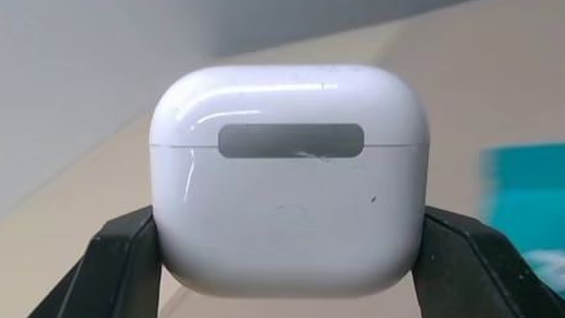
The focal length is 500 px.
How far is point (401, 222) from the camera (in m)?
0.084
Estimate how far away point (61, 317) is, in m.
0.066
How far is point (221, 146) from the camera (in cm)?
8.5
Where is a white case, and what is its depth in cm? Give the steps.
Location: (288, 167)
Edge pixels: (152, 181), (425, 181)
Span in pixels = 425 - 152 = 273 px
Real span ≈ 4.7 cm
Distance from the camera = focal length * real span / span in pixels = 500 * 4.7 / 273 = 8.6 cm
